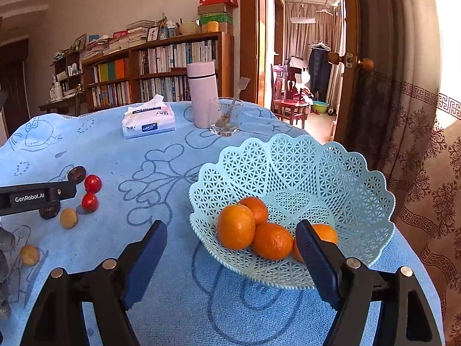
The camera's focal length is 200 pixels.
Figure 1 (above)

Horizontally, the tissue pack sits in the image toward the left.
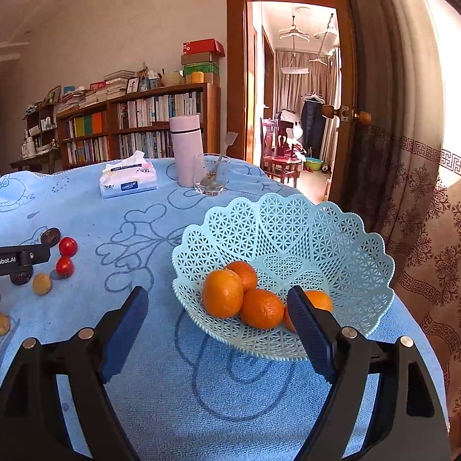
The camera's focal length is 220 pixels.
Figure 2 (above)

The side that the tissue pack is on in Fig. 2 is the left.
